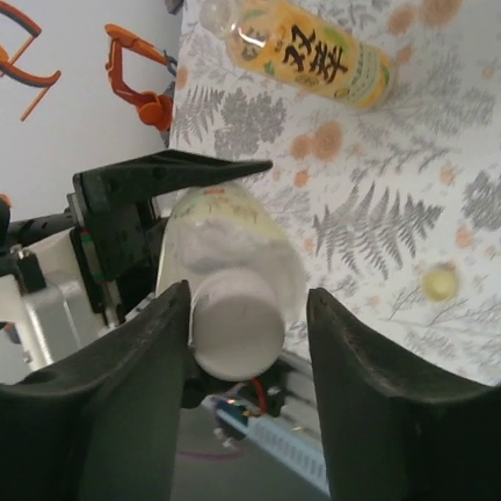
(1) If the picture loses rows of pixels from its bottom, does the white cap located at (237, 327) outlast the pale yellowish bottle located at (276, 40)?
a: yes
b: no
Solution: b
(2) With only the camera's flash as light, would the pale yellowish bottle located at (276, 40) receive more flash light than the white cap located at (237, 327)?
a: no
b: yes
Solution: a
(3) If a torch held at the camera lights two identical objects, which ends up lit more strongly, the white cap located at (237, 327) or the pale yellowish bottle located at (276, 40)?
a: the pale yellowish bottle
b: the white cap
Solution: b
